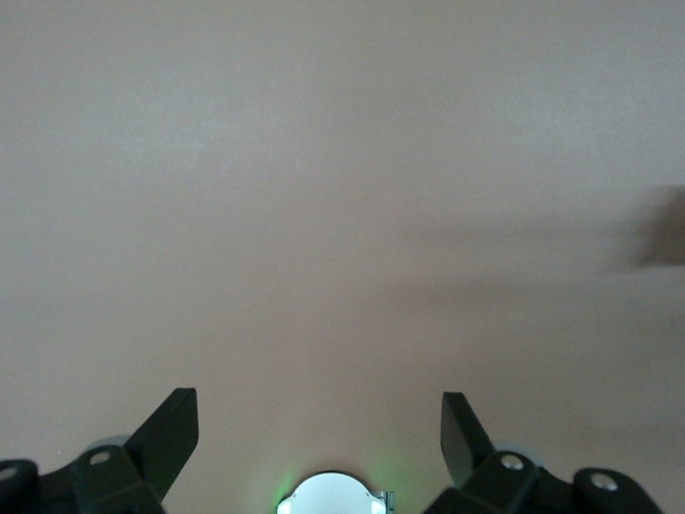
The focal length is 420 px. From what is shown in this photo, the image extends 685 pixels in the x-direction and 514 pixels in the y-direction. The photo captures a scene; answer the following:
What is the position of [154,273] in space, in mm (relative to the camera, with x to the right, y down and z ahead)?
(-289, 18, 626)

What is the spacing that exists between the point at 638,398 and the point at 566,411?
0.12 meters

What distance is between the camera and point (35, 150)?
1.939 feet

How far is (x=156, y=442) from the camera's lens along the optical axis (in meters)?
0.12

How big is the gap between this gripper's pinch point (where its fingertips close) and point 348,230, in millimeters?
462

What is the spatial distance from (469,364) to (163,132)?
575 millimetres

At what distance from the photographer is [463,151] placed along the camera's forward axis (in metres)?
0.59

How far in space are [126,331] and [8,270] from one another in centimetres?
19.8

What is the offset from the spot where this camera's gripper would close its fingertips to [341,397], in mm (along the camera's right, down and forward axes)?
(4, 157, 502)

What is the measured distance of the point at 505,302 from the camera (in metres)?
0.64

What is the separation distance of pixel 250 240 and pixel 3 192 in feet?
1.21

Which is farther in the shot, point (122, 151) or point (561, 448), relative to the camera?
point (561, 448)

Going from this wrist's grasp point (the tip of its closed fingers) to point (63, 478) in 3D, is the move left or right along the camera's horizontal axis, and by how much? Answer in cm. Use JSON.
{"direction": "left", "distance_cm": 6.1}

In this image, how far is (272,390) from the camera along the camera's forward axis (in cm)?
66.3

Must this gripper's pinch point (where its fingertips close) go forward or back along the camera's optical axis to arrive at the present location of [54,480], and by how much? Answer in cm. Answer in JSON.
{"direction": "back", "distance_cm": 5.9}

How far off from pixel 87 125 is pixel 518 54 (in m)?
0.61

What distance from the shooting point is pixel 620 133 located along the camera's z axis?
58.6 cm

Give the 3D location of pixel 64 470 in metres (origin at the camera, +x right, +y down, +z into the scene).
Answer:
(-0.073, 0.054, 0.107)

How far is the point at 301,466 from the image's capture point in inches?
27.20

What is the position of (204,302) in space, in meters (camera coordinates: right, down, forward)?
(-0.216, 0.063, 0.634)

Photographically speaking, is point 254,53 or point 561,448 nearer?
point 254,53

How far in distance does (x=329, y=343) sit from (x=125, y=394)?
34.1 centimetres

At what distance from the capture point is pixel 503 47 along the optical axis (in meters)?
0.56

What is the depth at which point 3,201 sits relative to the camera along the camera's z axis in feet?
1.99

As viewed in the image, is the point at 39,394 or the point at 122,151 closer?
the point at 122,151
